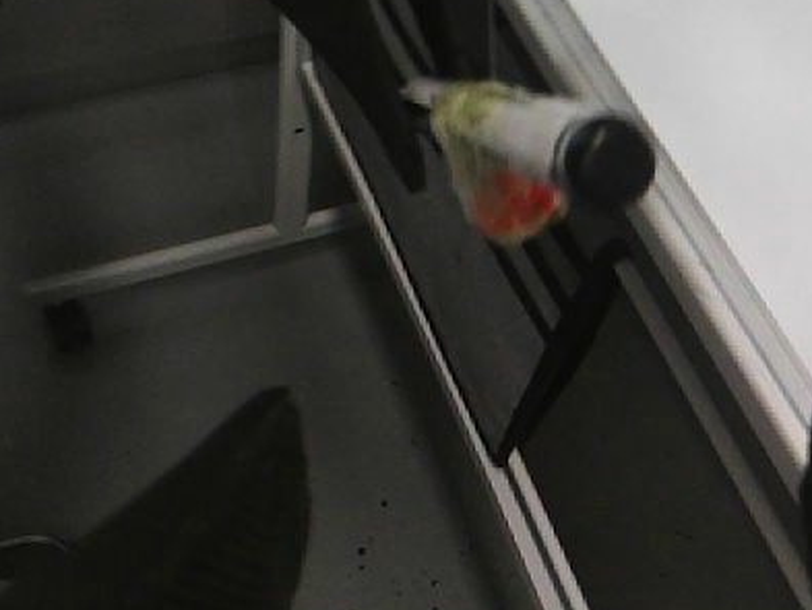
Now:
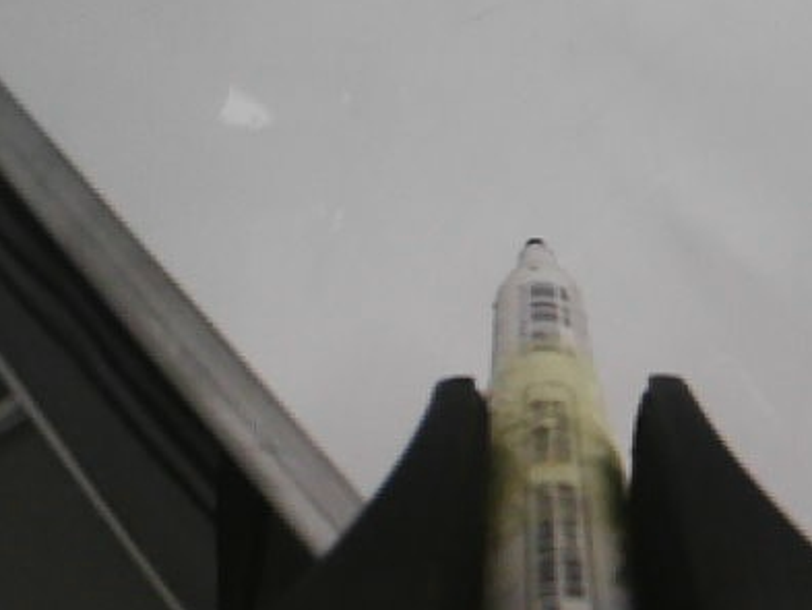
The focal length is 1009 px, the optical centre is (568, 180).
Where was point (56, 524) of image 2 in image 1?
[333, 328]
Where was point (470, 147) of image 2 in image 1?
out of view
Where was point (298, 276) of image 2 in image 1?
[753, 142]
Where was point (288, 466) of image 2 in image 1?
[715, 292]
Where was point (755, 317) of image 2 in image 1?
out of view
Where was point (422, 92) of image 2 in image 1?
out of view
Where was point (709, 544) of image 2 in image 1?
on the gripper
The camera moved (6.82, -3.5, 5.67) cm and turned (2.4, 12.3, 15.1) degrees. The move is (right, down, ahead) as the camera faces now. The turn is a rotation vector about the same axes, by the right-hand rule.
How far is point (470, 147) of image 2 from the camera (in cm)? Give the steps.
Same point in image 1: out of view, so can't triangulate
Estimated depth ≈ 30.8 cm
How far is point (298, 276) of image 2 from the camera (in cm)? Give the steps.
Same point in image 1: (753, 142)
Lens distortion: small
Without the rotation = (753, 142) rotated by (-2.4, -12.3, -15.1) degrees = (526, 166)
Shift in x = 526 − 298 = 228 px
Pixels from centre = 526 − 568 = -42 px
Depth = (focal length × move right − pixels from centre × move ahead) ÷ shift = (1009 × 6.82 − (-42) × 5.67) ÷ 228 = (6881.38 − (-238.14)) ÷ 228 = 7119.52 ÷ 228 = 31.2 cm
